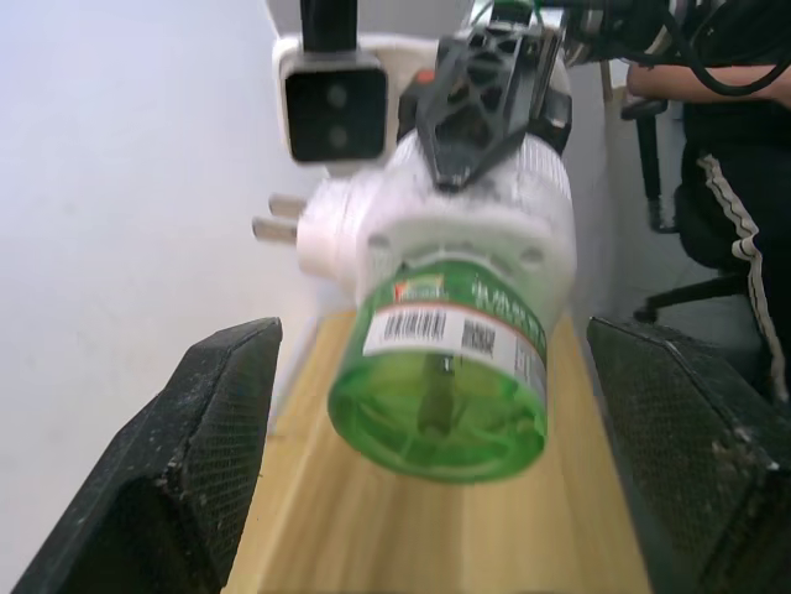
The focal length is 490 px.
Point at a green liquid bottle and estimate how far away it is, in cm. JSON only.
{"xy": [478, 370], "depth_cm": 8.3}
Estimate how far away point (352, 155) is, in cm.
19.8
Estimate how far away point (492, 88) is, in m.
0.122
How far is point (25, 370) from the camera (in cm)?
27.1
